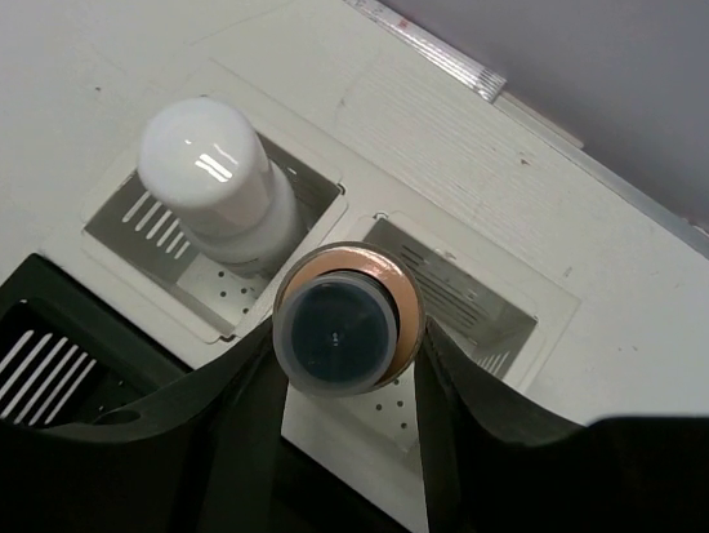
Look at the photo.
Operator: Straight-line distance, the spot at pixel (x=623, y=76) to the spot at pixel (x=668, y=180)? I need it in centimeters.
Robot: 8.8 cm
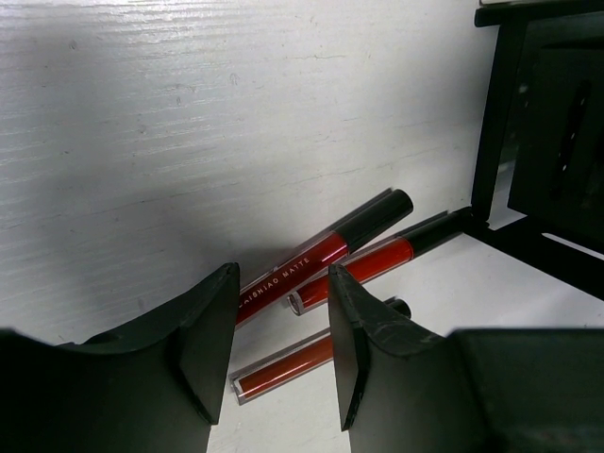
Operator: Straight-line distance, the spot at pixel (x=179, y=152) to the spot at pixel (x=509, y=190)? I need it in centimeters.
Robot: 17.3 cm
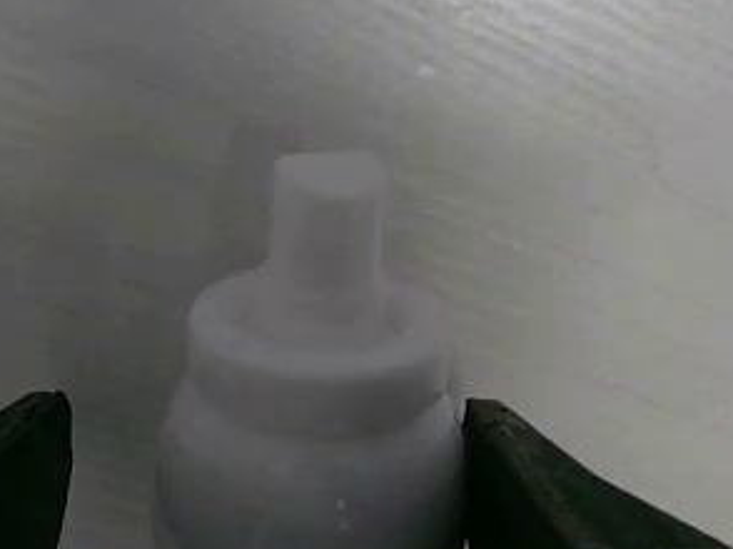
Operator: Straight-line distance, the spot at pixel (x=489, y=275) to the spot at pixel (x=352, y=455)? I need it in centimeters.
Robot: 5.0 cm
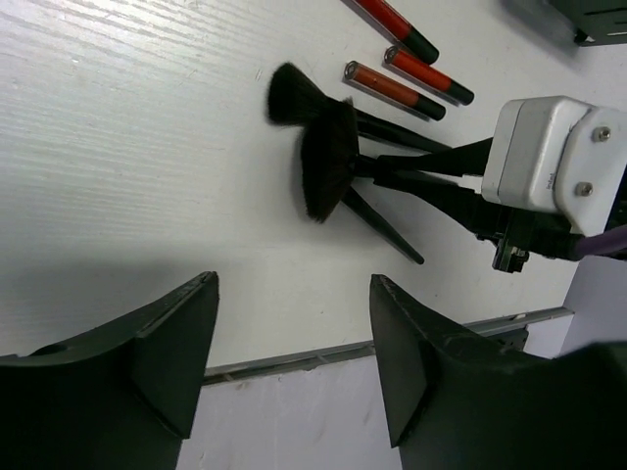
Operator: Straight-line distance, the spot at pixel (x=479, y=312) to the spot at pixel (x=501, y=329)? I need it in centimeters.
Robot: 6.9 cm
